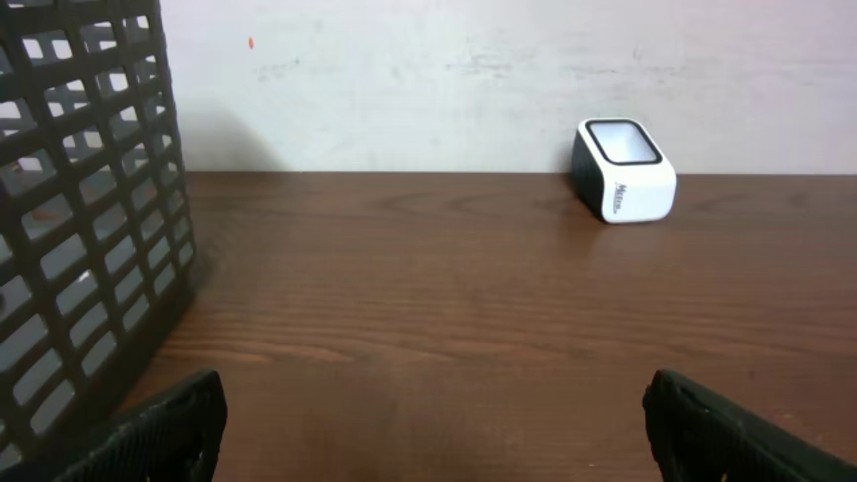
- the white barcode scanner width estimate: 11.5 cm
